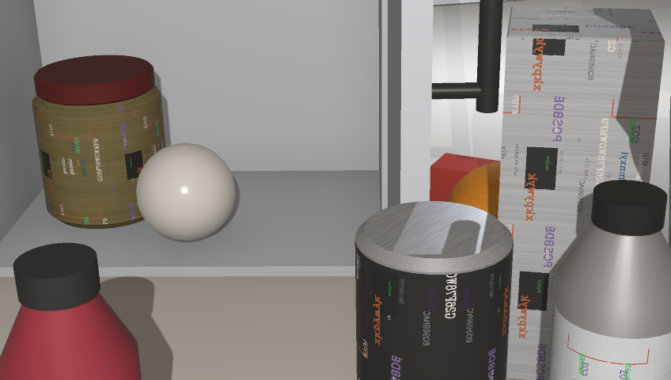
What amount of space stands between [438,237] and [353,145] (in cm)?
38.8

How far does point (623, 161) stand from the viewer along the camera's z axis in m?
0.47

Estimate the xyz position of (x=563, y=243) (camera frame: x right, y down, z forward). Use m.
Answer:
(0.113, 0.027, 0.489)

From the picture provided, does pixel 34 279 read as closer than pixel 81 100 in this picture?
Yes

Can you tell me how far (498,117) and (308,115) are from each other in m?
0.24

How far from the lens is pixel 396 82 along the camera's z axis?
1.594 feet

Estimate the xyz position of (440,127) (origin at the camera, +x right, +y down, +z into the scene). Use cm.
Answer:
(9.7, -5.8, 91.2)

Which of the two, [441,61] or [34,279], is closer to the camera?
[34,279]

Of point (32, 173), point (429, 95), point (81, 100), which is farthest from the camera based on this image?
point (32, 173)

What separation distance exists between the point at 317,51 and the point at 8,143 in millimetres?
238

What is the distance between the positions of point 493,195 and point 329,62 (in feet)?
0.73

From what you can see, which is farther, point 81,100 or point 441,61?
point 441,61

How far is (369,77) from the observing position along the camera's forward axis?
765 millimetres

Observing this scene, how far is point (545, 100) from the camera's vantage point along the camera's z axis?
18.25 inches

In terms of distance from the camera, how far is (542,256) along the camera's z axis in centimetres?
49.4

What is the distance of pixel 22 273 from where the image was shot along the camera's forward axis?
0.35m

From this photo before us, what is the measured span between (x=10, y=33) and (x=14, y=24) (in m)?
0.01

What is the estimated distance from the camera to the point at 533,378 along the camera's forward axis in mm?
521

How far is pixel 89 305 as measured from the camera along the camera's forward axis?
36.4cm

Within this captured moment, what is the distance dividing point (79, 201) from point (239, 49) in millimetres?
173

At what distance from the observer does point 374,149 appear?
788mm

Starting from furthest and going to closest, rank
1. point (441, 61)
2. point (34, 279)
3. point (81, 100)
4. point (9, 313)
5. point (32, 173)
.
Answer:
point (441, 61) > point (32, 173) > point (81, 100) > point (9, 313) > point (34, 279)

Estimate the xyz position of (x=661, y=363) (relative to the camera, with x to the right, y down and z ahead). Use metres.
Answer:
(0.138, 0.074, 0.417)
